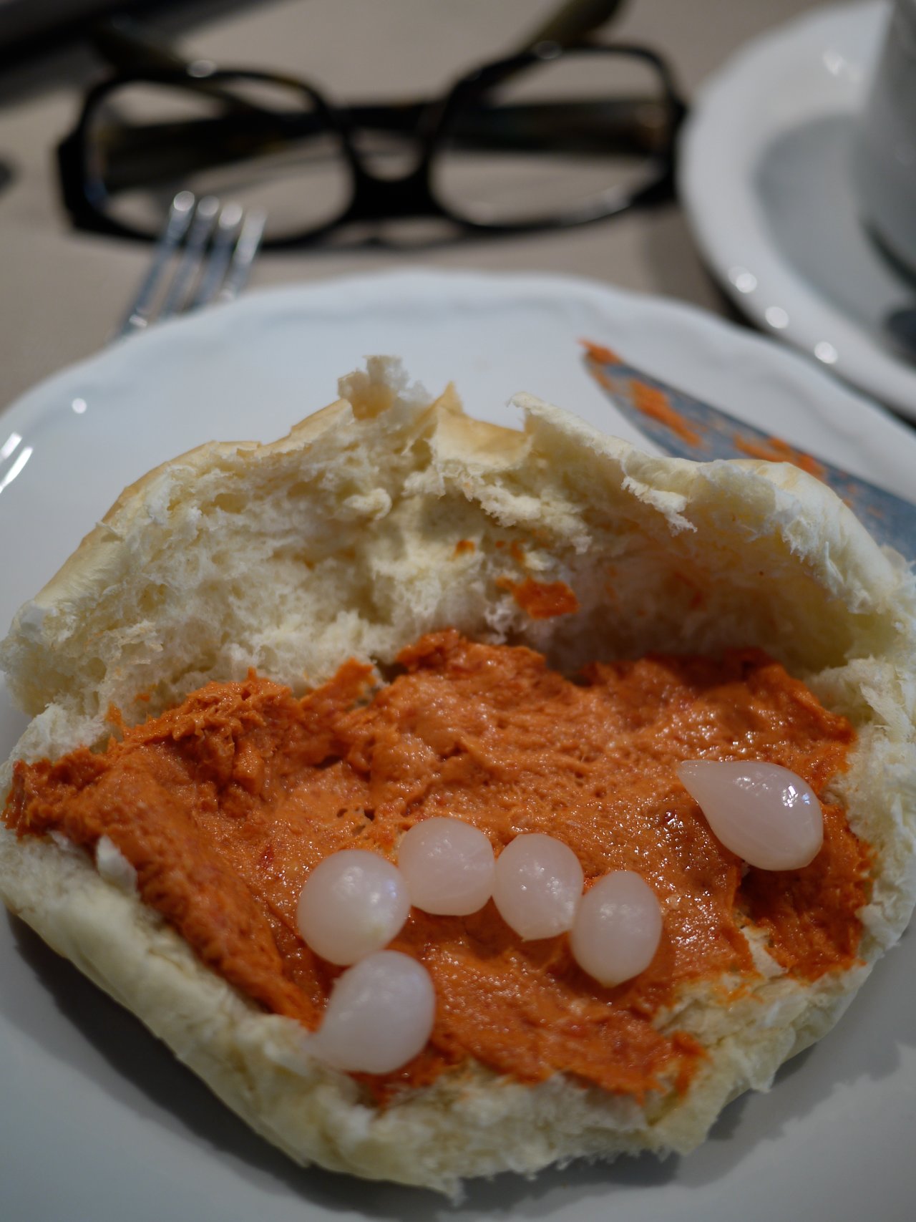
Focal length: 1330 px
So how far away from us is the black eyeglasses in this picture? approximately 309 mm
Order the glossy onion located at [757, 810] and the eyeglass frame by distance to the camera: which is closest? the glossy onion
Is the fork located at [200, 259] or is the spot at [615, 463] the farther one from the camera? the fork located at [200, 259]
